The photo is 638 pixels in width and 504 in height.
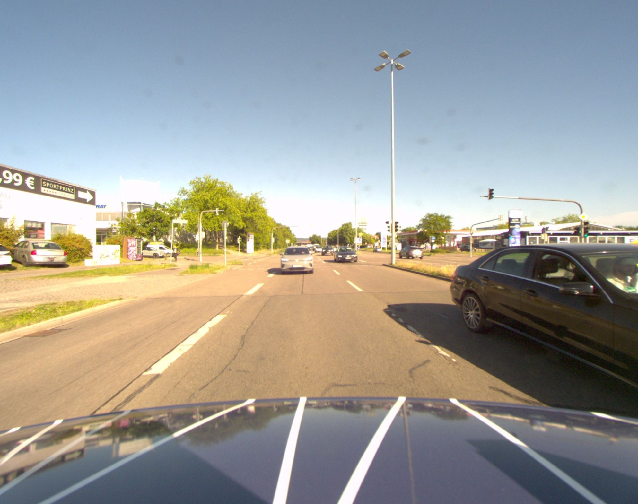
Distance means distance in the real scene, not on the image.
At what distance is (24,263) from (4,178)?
23.9 feet

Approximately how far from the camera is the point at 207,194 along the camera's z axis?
5588 centimetres

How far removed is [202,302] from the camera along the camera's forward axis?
29.4ft

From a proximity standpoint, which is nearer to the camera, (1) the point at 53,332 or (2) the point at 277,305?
(1) the point at 53,332

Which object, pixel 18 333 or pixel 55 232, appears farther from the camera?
pixel 55 232

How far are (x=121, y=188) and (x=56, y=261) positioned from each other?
162 feet

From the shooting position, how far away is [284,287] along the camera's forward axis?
12.1 meters

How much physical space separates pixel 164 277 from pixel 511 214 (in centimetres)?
5862

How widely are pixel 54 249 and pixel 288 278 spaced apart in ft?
44.8

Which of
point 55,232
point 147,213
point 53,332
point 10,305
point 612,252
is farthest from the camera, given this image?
point 612,252

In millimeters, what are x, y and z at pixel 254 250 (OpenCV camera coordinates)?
(-13395, -331, 58305)

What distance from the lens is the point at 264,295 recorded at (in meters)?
10.1

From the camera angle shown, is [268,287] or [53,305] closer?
[53,305]

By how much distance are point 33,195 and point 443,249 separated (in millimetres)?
61639

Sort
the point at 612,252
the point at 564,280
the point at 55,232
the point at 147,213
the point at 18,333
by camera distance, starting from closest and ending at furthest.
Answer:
the point at 564,280
the point at 18,333
the point at 55,232
the point at 147,213
the point at 612,252

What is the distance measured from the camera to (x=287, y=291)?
10.9 m

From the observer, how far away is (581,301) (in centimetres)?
356

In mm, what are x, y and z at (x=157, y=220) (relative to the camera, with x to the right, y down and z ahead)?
(-29320, -5632, 51114)

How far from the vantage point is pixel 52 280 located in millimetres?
12432

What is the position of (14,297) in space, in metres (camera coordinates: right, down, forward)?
(-9.67, 1.44, 8.72)

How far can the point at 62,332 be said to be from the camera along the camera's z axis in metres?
5.95

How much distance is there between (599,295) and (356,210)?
53420 millimetres

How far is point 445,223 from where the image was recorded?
6442 centimetres
